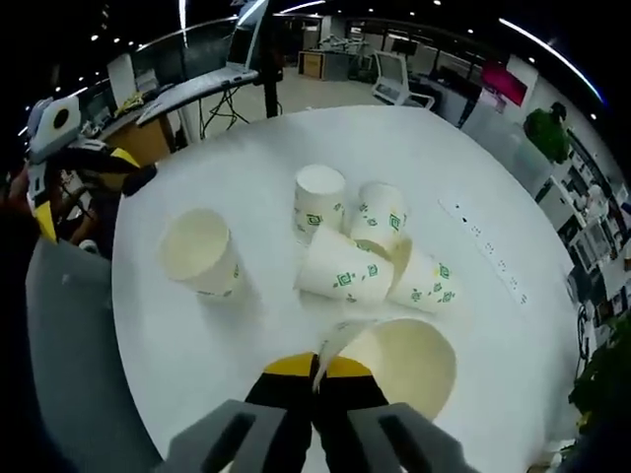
Prompt: Which object lies further away from the lens, the upside-down cup at pixel (318, 202) or the upright cup at pixel (200, 251)?
Response: Looks like the upside-down cup.

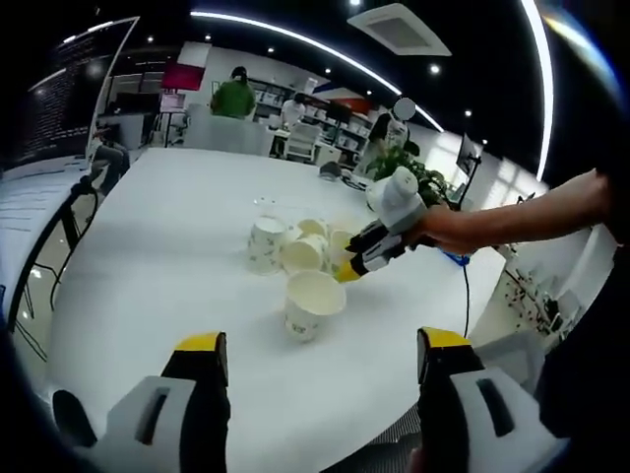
Prompt: Which object lies further away from the lens, the spot at pixel (296, 171) or the spot at pixel (270, 76)?
Response: Looks like the spot at pixel (270, 76).

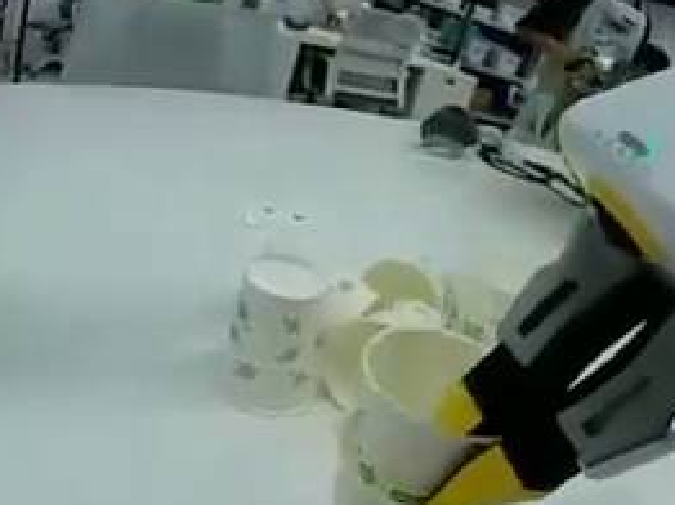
Prompt: Which object lies further away from the lens, the white counter at pixel (1, 343) or the spot at pixel (624, 287)?
Response: Looks like the white counter at pixel (1, 343).

